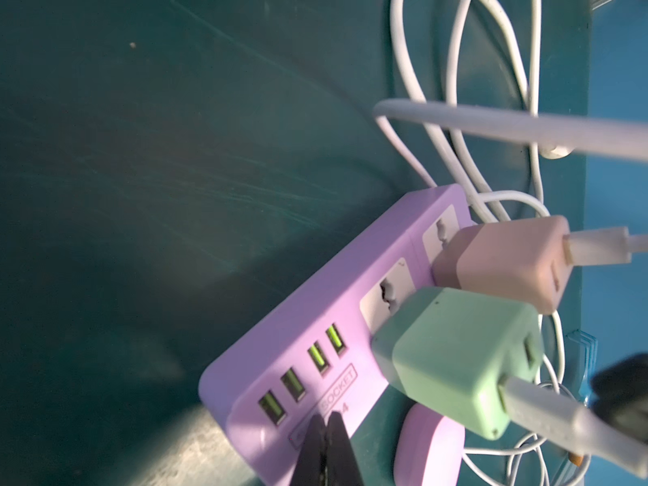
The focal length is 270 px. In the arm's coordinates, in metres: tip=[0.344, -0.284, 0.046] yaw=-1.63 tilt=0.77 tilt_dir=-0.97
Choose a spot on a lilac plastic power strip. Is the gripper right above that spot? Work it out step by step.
Lilac plastic power strip: at (299, 319)
Spot straight below the gripper: (320, 414)
Error right in the image ≈ -0.003 m
Error up in the image ≈ 0.031 m
Image right, in the arm's axes = (cos(yaw), sin(yaw)) = (cos(-1.63), sin(-1.63)) = (-0.059, -0.998)
Image up, in the arm's axes = (-sin(yaw), cos(yaw)) = (0.998, -0.059)
Move = error right × image right + error up × image up = -0.003 × (-0.059, -0.998) + 0.031 × (0.998, -0.059) = (0.031, 0.001) m
Goal = tip + move = (0.344, -0.284) + (0.031, 0.001) = (0.375, -0.283) m
Distance to move = √(0.031² + 0.001²) = 0.031 m
Lined up (within 0.02 m)? 0.031 ≥ 0.02, so no
